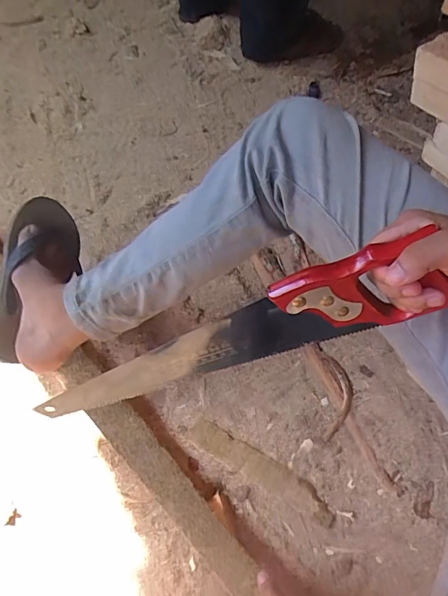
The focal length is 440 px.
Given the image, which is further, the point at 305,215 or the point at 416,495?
the point at 416,495

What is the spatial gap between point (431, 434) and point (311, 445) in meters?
0.173

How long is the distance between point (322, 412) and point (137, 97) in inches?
32.69

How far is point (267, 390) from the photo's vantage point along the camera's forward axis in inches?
26.43

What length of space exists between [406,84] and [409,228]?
0.859m

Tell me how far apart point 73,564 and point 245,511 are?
25.4 centimetres

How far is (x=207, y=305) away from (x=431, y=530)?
18.76 inches

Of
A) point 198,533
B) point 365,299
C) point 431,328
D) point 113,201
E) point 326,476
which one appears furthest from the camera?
point 113,201

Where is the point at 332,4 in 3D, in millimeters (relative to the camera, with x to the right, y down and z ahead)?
(282, -739, 1120)

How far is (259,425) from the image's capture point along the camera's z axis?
64.3cm

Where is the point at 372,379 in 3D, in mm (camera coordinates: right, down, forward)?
(228, 125, 641)

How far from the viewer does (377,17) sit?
1.139m

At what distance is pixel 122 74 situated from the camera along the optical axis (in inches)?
43.94

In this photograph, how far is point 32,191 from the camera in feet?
3.179

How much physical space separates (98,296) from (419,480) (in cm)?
47.8

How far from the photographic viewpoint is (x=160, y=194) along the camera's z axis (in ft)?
2.961

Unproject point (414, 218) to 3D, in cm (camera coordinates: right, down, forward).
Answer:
(14.6, -6.1, 32.1)

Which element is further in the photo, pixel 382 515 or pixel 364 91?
pixel 364 91

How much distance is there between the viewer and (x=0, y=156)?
1.032m

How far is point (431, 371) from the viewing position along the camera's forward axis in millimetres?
435

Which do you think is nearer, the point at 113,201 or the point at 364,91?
the point at 113,201

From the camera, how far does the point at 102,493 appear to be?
669 millimetres

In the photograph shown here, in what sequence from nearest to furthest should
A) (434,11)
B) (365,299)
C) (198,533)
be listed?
(365,299) → (198,533) → (434,11)
